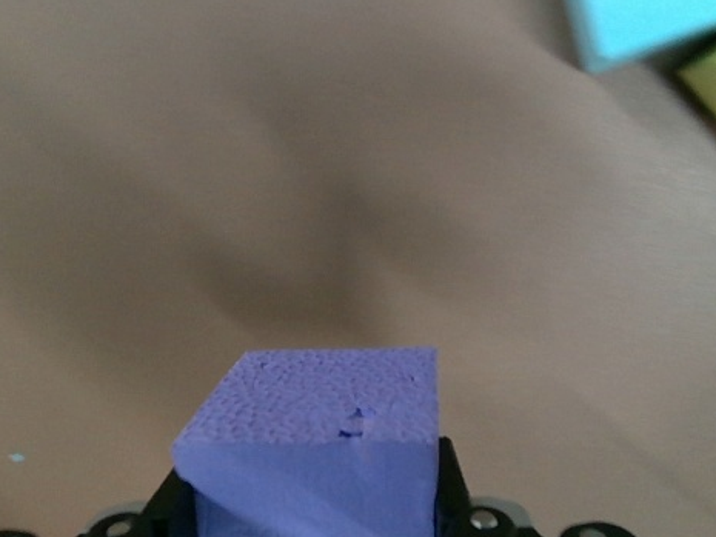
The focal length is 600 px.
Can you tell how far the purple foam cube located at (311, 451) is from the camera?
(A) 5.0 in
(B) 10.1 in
A

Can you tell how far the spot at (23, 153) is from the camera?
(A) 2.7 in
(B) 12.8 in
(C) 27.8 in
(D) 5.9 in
B

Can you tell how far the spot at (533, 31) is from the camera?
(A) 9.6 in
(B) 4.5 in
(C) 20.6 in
A

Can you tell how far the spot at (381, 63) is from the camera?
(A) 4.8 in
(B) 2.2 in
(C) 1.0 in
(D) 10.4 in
D

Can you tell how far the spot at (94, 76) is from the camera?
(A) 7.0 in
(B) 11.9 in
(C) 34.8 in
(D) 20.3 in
B

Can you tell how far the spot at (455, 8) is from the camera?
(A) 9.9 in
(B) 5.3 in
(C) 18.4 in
A

